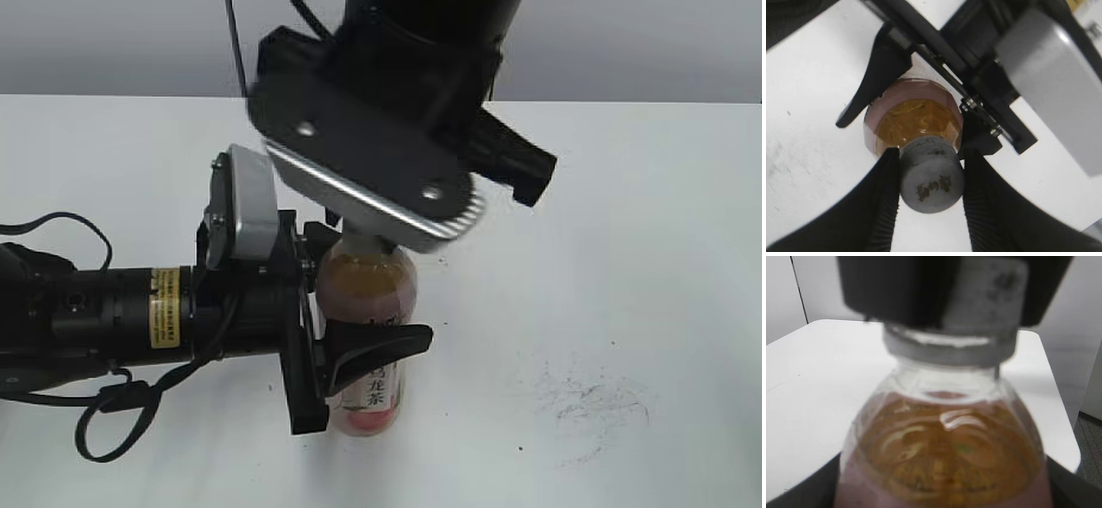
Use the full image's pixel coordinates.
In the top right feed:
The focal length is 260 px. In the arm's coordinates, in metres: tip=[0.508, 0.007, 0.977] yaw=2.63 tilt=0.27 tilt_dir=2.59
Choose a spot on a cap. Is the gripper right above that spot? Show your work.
Cap: pixel (931, 181)
Going straight down, the gripper lands at: (932, 170)
Error right in the picture ≈ -0.004 m
Error up in the picture ≈ 0.006 m (measured in the arm's xy plane; from this camera angle, the point appears below the landing spot)
Picture right, in the arm's axes = (cos(yaw), sin(yaw)) = (cos(2.63), sin(2.63)) = (-0.872, 0.490)
Picture up, in the arm's axes = (-sin(yaw), cos(yaw)) = (-0.490, -0.872)
Move = error right * picture right + error up * picture up = -0.004 * (-0.872, 0.490) + 0.006 * (-0.490, -0.872) = (0.001, -0.007) m
New position = tip + move = (0.508, 0.007) + (0.001, -0.007) = (0.509, 0.000) m
Distance to move = sqrt(0.001^2 + (-0.007)^2) = 0.007 m
Lined up (within 0.02 m)? 0.007 < 0.02, so yes
